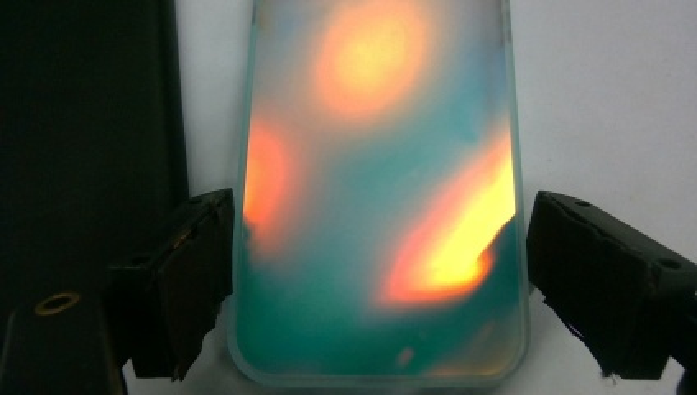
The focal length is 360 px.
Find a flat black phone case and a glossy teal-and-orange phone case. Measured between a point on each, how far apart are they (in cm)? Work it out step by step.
Flat black phone case: at (81, 124), depth ≈ 9.5 cm
Glossy teal-and-orange phone case: at (378, 198), depth ≈ 8.5 cm
Gap in the image plane ≈ 8.1 cm
Depth gap = 9.5 - 8.5 = 1.0 cm
Straight-line distance = sqrt(gap in the image plane^2 + depth gap^2) = sqrt(8.1^2 + 1.0^2) = 8.2 cm
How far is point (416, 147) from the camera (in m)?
0.09
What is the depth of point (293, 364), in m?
0.08
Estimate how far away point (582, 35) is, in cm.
11.2
